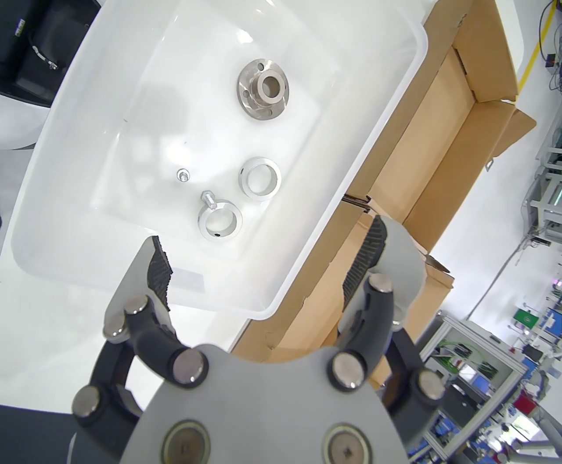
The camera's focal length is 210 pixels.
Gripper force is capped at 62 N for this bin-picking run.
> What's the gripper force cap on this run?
62 N
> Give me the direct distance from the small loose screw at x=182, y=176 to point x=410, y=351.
Approximately 9 inches.
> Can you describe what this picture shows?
A two-finger gripper is held over a white plastic bin with a few loose metal parts in it, next to an open cardboard box in a workshop or lab.
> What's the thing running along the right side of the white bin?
Open cardboard box
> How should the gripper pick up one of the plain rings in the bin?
Grip across its outer rim, gently
